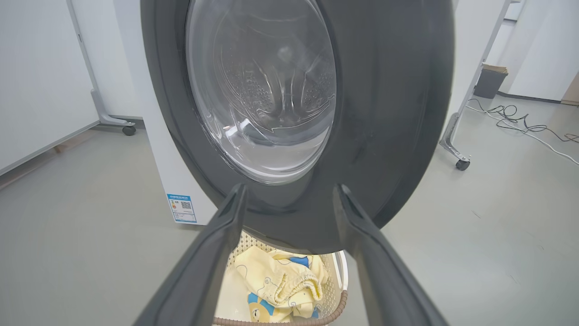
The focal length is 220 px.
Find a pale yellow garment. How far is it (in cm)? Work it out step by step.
Position in the image: (286, 283)
Edges: (245, 281), (322, 293)
Size in the image = sqrt((322 - 245)^2 + (293 - 281)^2) = 78 px
Actual size ≈ 16.3 cm
Distance = focal length * actual size / size in the image = 220 * 16.3 / 78 = 46.0 cm
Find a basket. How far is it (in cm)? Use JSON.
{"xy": [334, 289], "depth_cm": 42.1}
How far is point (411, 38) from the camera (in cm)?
14.1
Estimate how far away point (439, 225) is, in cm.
73.9
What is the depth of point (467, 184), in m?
0.95
